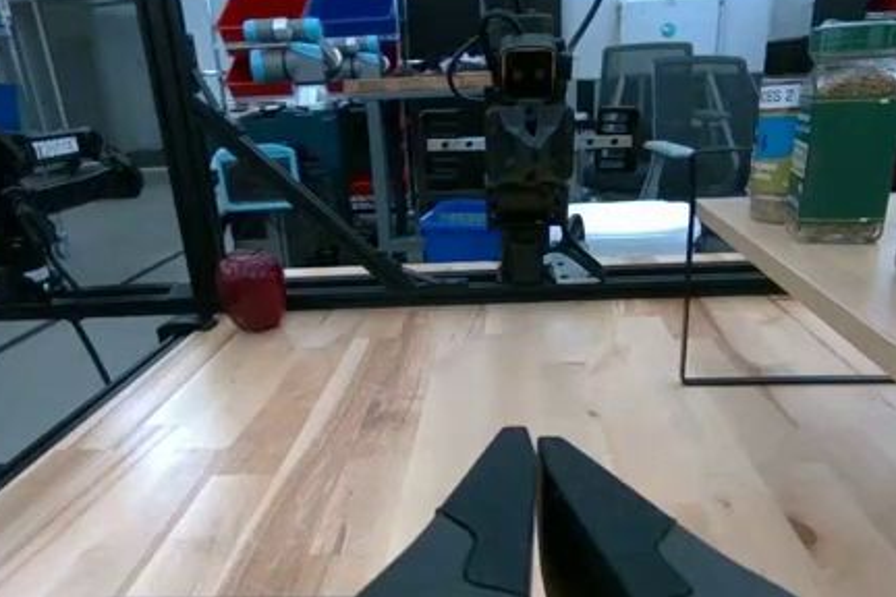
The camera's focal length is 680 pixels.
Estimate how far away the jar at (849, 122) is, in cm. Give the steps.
Physical span: about 10.6 cm
Edges: (832, 241), (864, 22)
Span in the image = sqrt((864 - 832)^2 + (241 - 22)^2) = 221 px
Distance from the camera = focal length * physical span / span in the image = 680 * 10.6 / 221 = 32.6 cm
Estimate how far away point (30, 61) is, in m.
4.768
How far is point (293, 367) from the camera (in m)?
0.619
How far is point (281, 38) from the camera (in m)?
2.539
